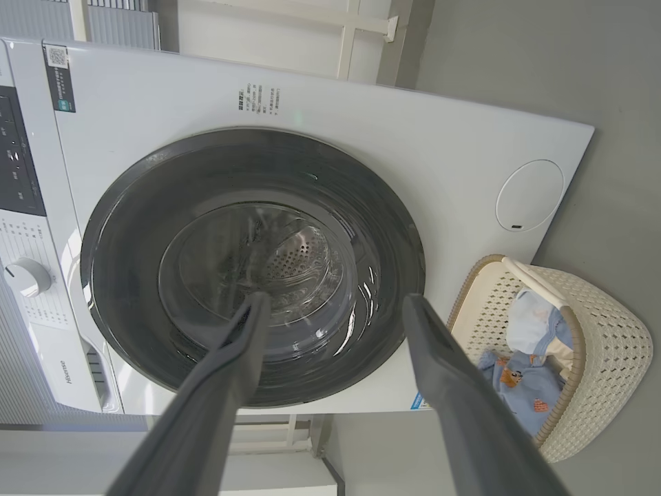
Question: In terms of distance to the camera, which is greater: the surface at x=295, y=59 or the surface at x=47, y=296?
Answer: The surface at x=295, y=59 is further.

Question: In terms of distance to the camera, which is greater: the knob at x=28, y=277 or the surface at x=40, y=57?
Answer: The knob at x=28, y=277 is further.

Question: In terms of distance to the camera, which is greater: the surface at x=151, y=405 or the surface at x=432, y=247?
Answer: The surface at x=151, y=405 is further.

